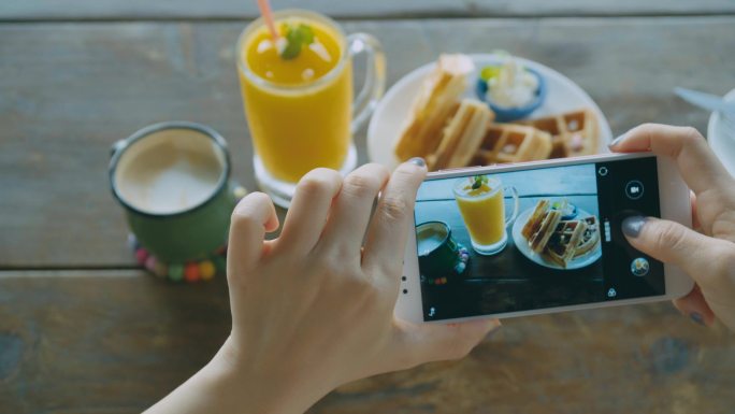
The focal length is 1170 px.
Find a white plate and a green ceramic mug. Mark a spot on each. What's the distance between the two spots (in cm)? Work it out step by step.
White plate: pixel (413, 84), depth ≈ 93.8 cm
Green ceramic mug: pixel (174, 189), depth ≈ 85.5 cm
Offset across the image ≈ 19.7 cm
Depth offset = 93.8 - 85.5 = 8.3 cm
Distance = √(offset across the image² + depth offset²) = √(19.7² + 8.3²) = 21.4 cm
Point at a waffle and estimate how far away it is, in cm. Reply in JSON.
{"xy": [434, 106], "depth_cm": 90.7}
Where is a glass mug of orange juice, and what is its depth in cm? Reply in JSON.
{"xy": [304, 96], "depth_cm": 85.0}
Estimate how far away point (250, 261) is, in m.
0.694
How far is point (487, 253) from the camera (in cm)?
77.6
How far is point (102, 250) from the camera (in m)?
0.879
